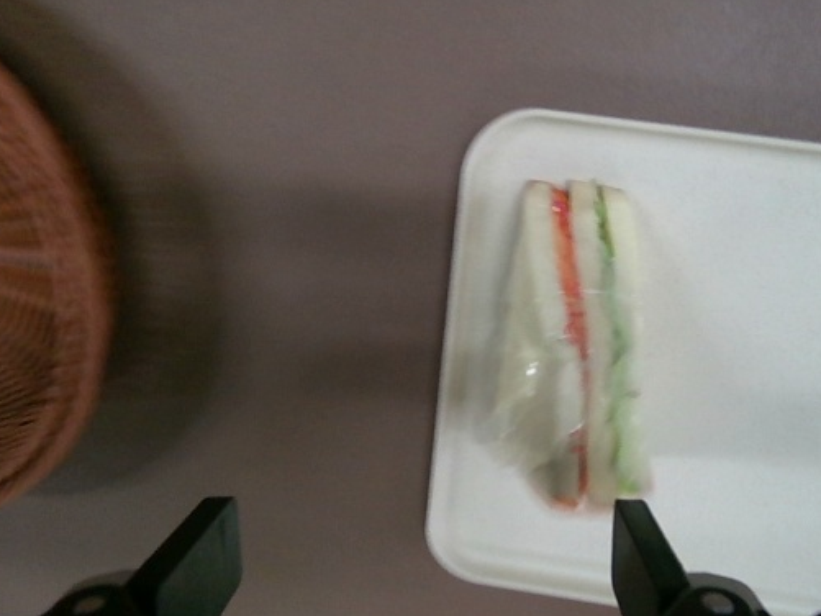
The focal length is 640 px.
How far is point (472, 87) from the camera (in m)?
0.301
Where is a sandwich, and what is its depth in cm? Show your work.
Pixel: (566, 389)
Edges: (562, 189), (574, 507)
Apparent size = √((574 − 562)² + (507 − 189)²) = 318 px
True size ≈ 14.4 cm
Depth = focal length × true size / apparent size = 640 × 14.4 / 318 = 29.0 cm
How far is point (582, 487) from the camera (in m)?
0.261
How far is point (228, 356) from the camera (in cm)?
35.6
